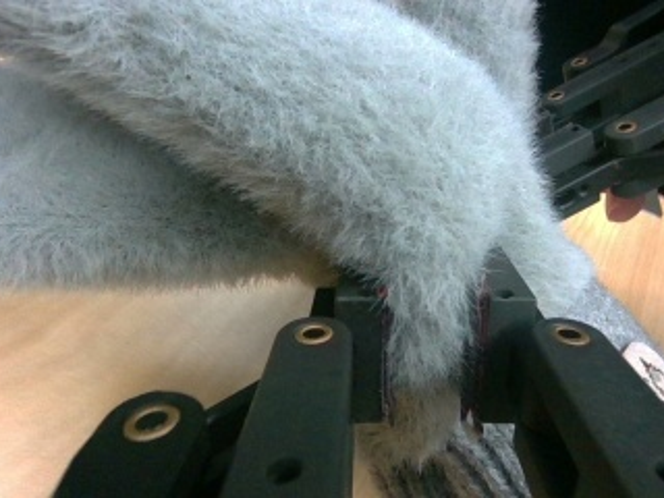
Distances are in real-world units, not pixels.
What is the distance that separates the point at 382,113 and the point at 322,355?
44 millimetres

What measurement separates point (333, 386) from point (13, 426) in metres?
0.172

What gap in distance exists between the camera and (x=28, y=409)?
7.11 inches

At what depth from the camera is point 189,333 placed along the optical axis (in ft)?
0.689

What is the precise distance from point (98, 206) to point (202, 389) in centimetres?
12.5

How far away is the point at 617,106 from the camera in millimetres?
145

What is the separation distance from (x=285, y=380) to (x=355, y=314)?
2.1cm

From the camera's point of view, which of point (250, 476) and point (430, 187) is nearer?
point (250, 476)

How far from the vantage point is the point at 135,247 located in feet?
0.304

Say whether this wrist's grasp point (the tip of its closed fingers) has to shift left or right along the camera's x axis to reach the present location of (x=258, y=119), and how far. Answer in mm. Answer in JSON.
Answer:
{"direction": "left", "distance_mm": 32}

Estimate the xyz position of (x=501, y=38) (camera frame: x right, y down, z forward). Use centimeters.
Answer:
(4.2, -5.2, 10.8)

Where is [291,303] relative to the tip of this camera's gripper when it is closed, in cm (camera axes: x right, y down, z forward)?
(-4.0, 2.0, 11.7)

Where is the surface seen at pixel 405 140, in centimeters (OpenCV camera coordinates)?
(1.3, -2.0, 8.1)

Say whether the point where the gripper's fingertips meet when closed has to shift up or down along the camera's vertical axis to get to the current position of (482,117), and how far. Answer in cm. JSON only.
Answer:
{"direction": "up", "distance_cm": 3.3}

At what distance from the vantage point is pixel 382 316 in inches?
3.14

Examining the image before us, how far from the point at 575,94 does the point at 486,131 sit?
8.2 centimetres

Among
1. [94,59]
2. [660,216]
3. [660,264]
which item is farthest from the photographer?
[660,216]

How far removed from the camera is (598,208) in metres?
0.326

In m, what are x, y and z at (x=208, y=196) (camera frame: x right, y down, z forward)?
(-0.025, -0.011, 0.095)

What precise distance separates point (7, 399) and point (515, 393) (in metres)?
0.190

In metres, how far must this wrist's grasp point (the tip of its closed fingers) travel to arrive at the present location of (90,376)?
0.149

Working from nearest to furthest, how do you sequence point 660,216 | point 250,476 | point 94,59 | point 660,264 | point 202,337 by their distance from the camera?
1. point 250,476
2. point 94,59
3. point 202,337
4. point 660,264
5. point 660,216

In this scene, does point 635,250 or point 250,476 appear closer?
point 250,476

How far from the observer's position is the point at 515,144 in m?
0.089

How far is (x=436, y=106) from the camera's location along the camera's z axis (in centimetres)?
8.3

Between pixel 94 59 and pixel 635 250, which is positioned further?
pixel 635 250

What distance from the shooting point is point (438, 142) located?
82 mm
